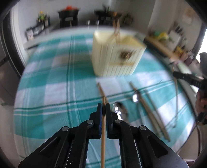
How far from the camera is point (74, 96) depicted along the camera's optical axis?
0.737ft

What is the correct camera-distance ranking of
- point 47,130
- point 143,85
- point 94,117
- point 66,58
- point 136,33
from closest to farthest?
point 94,117 → point 47,130 → point 143,85 → point 66,58 → point 136,33

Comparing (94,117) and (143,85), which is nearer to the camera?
(94,117)

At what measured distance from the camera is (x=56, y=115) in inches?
7.09

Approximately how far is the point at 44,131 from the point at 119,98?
244mm

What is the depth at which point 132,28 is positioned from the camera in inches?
31.18

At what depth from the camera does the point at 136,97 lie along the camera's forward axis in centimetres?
23.5

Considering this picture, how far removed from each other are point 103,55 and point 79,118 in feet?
0.59

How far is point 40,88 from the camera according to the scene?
0.22m

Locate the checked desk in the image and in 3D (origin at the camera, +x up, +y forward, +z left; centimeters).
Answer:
(51, 77), at (3.0, 25.1, 18.9)

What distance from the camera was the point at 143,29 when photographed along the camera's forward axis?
2.359 feet

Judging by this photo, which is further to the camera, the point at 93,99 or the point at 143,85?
the point at 143,85

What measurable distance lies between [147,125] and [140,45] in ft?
0.88

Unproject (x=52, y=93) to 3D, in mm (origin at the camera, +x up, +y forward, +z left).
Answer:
(-25, 216, 160)

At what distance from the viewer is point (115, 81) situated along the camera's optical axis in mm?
279

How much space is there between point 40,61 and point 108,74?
346 millimetres

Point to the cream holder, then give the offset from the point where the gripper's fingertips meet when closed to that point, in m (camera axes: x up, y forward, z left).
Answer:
[116, 55], offset (0.120, 0.083, -0.039)

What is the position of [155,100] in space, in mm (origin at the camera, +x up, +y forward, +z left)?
(-55, 253, -201)

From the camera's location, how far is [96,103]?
22.1 cm
